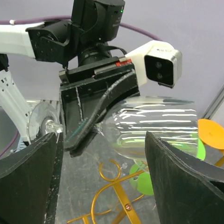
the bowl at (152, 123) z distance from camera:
8 in
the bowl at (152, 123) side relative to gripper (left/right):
right
